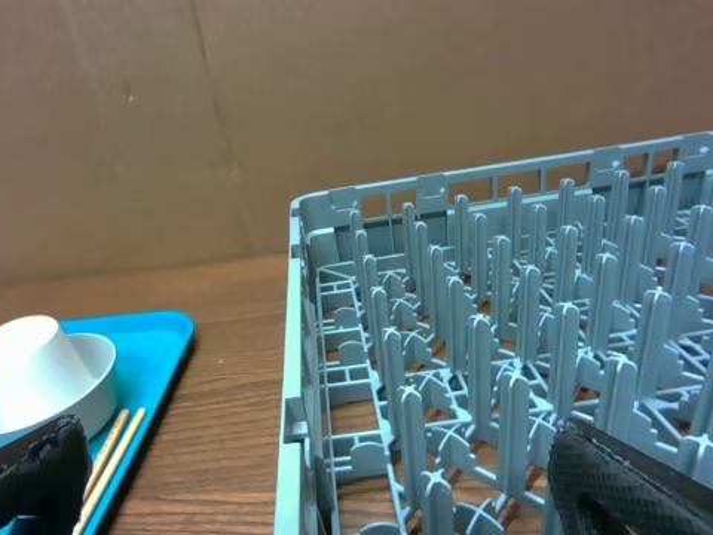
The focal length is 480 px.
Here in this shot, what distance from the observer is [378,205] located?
55.3 cm

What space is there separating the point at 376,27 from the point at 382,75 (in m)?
0.050

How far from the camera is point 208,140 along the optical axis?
574 mm

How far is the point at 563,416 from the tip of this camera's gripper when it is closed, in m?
0.267

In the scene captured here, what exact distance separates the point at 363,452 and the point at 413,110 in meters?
0.408

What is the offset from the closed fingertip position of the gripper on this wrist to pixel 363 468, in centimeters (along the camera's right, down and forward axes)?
(1.2, 8.7, 19.8)

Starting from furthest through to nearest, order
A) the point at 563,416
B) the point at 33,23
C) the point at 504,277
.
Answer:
the point at 33,23
the point at 504,277
the point at 563,416

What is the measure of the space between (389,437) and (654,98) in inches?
19.90

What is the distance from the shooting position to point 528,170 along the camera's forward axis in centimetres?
52.0

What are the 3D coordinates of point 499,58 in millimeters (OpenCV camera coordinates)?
(157, -231, 544)

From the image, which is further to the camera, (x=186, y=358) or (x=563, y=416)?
(x=186, y=358)

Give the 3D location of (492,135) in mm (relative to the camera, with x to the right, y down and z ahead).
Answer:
(159, -155, 582)

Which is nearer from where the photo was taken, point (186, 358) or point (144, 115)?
point (186, 358)

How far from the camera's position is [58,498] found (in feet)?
0.268

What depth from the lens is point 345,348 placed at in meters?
0.387

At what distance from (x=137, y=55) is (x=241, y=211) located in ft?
0.709

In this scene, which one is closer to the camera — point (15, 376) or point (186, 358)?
point (15, 376)

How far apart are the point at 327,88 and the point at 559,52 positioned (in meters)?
0.256

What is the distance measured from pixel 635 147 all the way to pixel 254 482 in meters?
0.486

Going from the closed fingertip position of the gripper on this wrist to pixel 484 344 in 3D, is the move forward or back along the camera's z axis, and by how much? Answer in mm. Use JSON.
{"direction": "forward", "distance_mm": 197}

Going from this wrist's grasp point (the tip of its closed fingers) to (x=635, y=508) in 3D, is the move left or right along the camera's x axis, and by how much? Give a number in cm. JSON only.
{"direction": "right", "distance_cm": 4.9}

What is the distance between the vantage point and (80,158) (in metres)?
0.581

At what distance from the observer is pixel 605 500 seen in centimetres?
8.1

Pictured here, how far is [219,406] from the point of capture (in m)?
0.377

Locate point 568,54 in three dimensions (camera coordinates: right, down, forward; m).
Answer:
(0.230, -0.233, 0.544)

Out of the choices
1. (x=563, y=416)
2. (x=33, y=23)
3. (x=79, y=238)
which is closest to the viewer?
(x=563, y=416)

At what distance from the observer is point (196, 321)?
0.501 m
